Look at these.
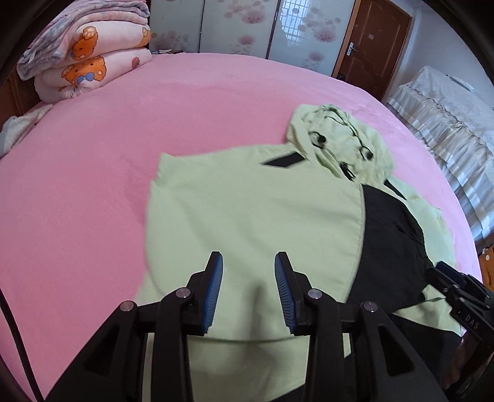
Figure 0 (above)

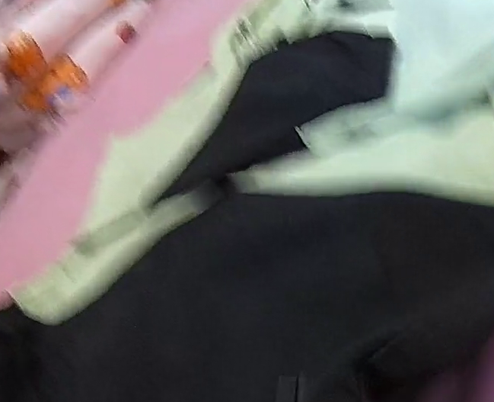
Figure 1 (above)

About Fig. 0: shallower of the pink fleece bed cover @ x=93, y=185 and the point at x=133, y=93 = pink fleece bed cover @ x=93, y=185
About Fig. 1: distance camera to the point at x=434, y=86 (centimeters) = 28.7
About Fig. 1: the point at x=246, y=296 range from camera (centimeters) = 26.6
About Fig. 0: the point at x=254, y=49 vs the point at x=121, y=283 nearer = point at x=121, y=283
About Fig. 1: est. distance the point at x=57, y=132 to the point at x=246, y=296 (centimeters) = 122.7
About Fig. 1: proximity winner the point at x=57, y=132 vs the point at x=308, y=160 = point at x=308, y=160
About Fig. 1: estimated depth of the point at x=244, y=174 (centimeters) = 38.4
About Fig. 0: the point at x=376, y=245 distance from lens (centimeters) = 18.9
